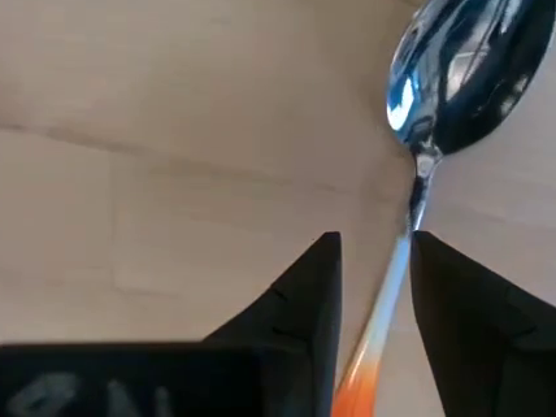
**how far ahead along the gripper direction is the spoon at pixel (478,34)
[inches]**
0.8 inches

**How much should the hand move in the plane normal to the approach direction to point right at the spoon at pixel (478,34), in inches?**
Right: 1.1 inches, up: 2.1 inches

